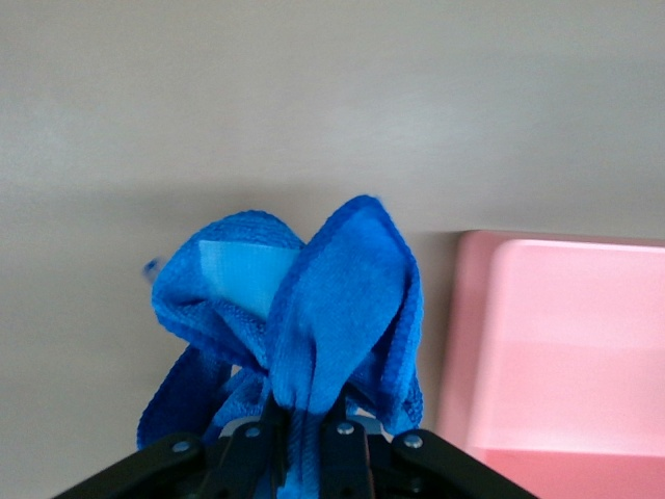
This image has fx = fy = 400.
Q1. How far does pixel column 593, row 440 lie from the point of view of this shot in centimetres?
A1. 39.7 cm

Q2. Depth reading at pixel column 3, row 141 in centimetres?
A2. 33.1 cm

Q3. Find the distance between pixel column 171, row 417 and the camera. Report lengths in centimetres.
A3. 18.1 cm

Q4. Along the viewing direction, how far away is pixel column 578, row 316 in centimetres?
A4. 36.6 cm

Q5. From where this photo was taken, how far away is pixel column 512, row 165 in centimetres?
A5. 33.9 cm

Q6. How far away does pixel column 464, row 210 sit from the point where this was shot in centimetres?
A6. 34.6 cm

